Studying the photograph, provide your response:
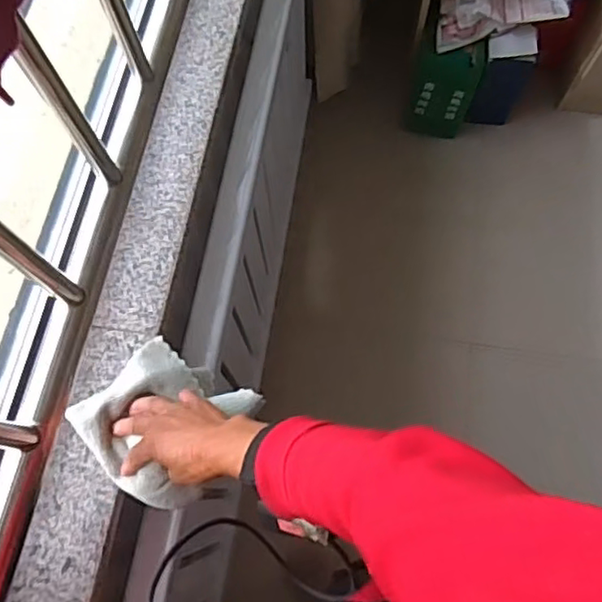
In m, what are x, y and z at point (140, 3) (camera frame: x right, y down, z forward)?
(-0.215, -0.403, 0.813)

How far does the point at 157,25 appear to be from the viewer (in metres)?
0.710

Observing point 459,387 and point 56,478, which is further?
point 459,387

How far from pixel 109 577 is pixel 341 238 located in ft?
3.921

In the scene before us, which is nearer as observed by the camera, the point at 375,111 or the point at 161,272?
the point at 161,272

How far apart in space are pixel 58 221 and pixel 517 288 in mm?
1028

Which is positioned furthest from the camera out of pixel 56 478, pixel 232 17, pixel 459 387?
pixel 459 387

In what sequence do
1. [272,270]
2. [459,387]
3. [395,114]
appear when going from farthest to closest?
[395,114] > [459,387] > [272,270]

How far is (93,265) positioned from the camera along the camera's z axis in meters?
0.631

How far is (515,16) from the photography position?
1239 mm

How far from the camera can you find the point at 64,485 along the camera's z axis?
686mm

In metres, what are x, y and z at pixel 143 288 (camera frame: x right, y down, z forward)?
(-0.179, -0.019, 0.741)

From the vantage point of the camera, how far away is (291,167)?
133.2 centimetres

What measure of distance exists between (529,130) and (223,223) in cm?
98.4

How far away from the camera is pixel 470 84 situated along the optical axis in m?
1.357

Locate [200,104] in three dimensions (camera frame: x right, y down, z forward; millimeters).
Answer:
(-132, -263, 809)

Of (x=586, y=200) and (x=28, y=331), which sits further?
(x=586, y=200)

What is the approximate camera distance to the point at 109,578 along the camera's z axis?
0.697 metres

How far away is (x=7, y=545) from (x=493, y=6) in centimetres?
125.8

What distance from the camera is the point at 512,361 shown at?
138.3cm

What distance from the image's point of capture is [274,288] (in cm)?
131.0

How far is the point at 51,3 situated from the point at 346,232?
1.042m

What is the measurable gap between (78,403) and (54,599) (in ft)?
0.587
